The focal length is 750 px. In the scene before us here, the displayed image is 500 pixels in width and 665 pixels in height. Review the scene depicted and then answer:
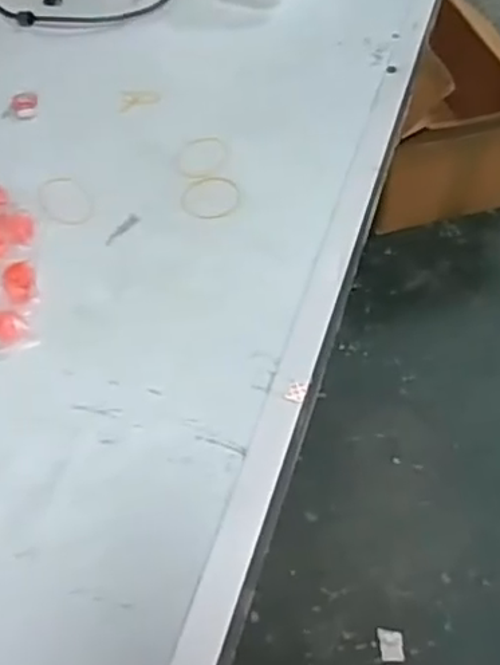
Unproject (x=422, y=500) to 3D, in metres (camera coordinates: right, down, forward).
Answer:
(0.260, 0.252, 1.117)

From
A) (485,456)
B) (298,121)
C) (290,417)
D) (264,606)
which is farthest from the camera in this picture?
(485,456)

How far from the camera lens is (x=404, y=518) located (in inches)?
43.63

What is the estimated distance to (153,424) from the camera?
0.499 m

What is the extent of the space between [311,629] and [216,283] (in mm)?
632

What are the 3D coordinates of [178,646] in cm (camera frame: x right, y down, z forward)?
(-3.8, 17.0, 41.5)

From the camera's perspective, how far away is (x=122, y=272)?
0.578 meters

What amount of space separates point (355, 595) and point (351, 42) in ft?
2.358

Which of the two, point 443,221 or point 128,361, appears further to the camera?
point 443,221

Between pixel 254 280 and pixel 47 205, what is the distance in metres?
0.184

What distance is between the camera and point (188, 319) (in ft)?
1.818

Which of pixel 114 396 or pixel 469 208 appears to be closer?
pixel 114 396

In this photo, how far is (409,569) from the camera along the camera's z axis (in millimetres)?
1058

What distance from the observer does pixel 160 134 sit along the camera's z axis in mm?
662

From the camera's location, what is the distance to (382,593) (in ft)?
3.400

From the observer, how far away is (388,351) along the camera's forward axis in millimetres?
1296

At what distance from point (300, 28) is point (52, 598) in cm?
58.5

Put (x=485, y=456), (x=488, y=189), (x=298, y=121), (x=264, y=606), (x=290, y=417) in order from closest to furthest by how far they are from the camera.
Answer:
(x=290, y=417)
(x=298, y=121)
(x=264, y=606)
(x=485, y=456)
(x=488, y=189)

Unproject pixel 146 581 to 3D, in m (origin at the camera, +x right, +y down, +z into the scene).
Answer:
(-0.058, 0.142, 0.439)

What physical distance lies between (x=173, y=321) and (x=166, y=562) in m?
0.179

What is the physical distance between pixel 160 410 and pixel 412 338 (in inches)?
34.43

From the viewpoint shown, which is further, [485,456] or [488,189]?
[488,189]

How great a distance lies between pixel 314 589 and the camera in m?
1.053
